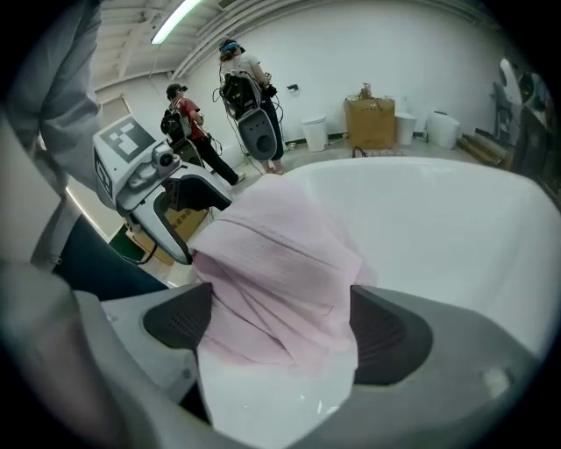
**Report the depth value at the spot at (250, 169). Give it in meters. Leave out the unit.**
2.41

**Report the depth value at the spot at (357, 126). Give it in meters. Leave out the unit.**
1.29

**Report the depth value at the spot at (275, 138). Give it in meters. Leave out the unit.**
1.10

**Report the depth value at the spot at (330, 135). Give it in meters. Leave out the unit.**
2.13

